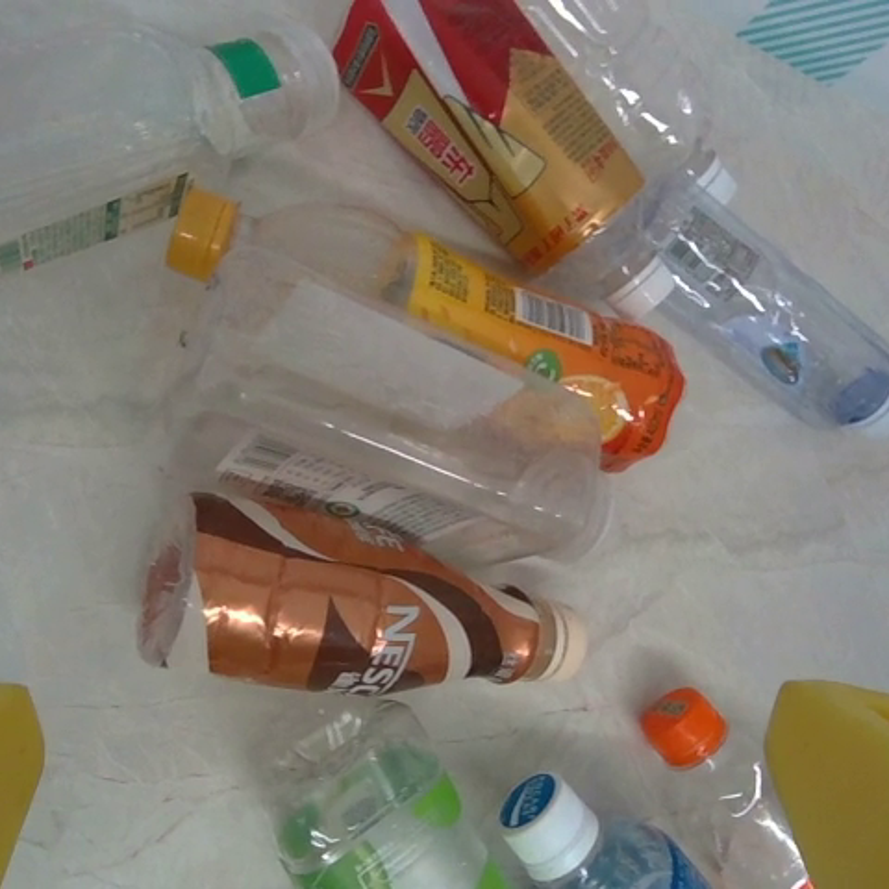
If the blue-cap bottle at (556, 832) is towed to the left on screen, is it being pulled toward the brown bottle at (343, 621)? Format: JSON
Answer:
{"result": "yes"}
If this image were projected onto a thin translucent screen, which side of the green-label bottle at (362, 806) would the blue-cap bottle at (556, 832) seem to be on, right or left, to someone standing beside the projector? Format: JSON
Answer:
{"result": "right"}
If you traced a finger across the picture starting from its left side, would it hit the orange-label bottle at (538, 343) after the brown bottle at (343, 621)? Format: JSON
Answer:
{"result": "yes"}
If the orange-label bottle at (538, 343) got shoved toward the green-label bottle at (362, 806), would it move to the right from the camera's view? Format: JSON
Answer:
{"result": "no"}
